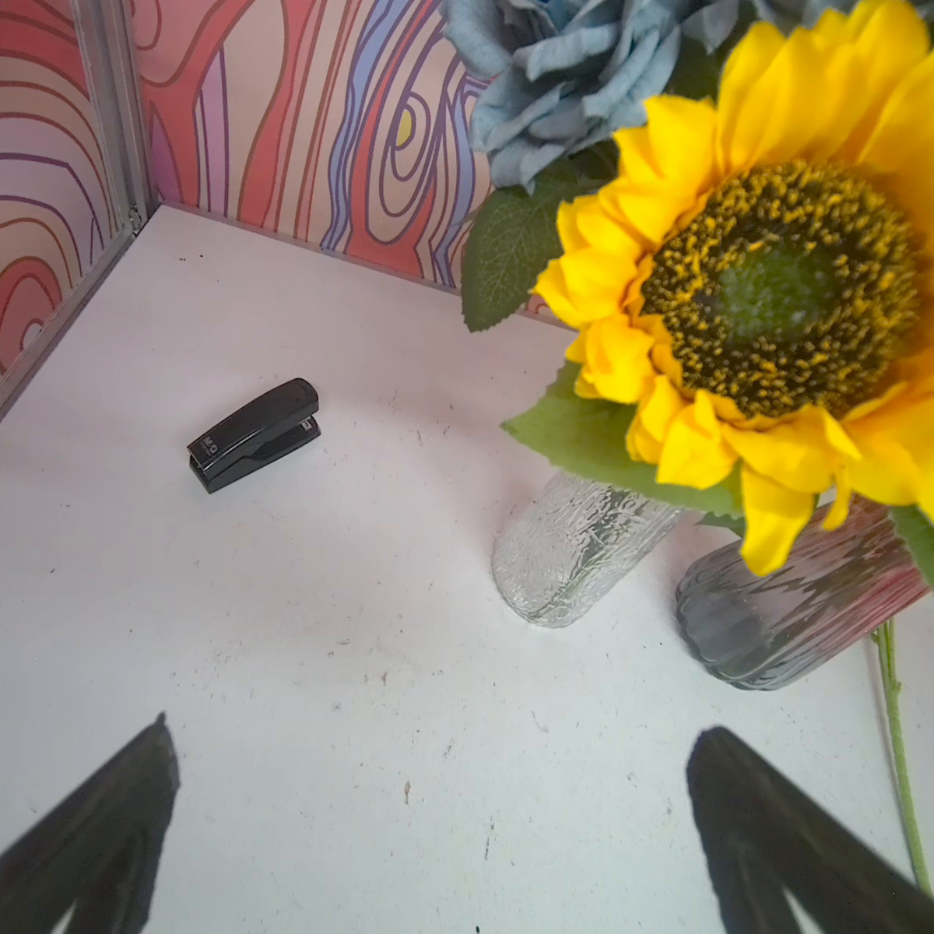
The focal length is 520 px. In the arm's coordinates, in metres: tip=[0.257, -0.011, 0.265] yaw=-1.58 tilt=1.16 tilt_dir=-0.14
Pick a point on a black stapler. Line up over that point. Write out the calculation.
Black stapler: pixel (272, 426)
Spot straight below the gripper: (298, 852)
Gap right in the picture: about -0.059 m
Gap up in the picture: about 0.240 m
Picture right, in the arm's axes = (cos(yaw), sin(yaw)) = (cos(-1.58), sin(-1.58)) = (-0.009, -1.000)
Picture up, in the arm's axes = (-sin(yaw), cos(yaw)) = (1.000, -0.009)
Move = gap right * picture right + gap up * picture up = -0.059 * (-0.009, -1.000) + 0.240 * (1.000, -0.009) = (0.241, 0.057) m
New position = tip + move = (0.257, -0.011) + (0.241, 0.057) = (0.498, 0.046) m
Distance to move = sqrt(0.241^2 + 0.057^2) = 0.248 m
Lined up to begin with (within 0.02 m)? 0.248 >= 0.02, so no
